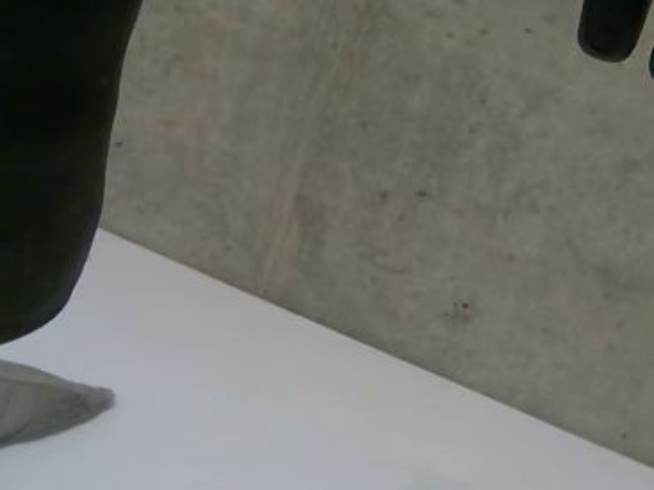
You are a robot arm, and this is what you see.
distance camera the spot at pixel (x=168, y=328)
Tell me briefly.
Depth: 654mm.
Could you check if the spot at pixel (x=410, y=40) is closer to the camera than 300mm?
No.
What's the length of the vector from the spot at pixel (x=241, y=141) to the spot at pixel (x=410, y=40)? Tell me briefly.
Close to 207mm.
